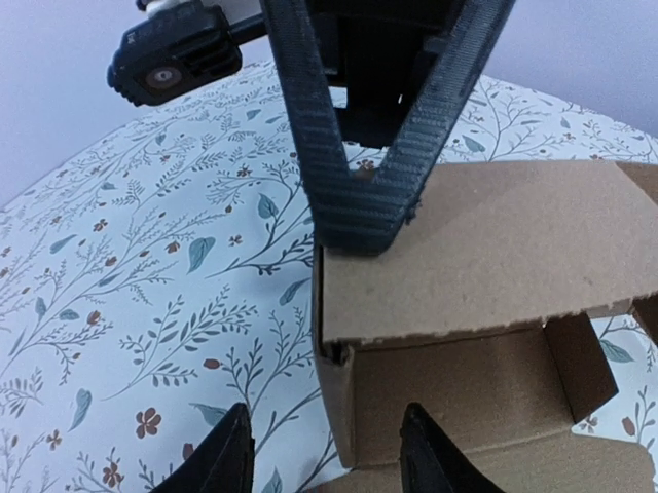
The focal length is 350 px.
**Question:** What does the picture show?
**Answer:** Robot grippers are around a partly open brown cardboard box on a white surface patterned with leaves, branches and small flowers.

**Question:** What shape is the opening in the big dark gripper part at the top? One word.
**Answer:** Triangular

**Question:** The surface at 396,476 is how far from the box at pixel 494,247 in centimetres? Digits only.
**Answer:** 10.9

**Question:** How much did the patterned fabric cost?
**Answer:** Can't tell from the photo.

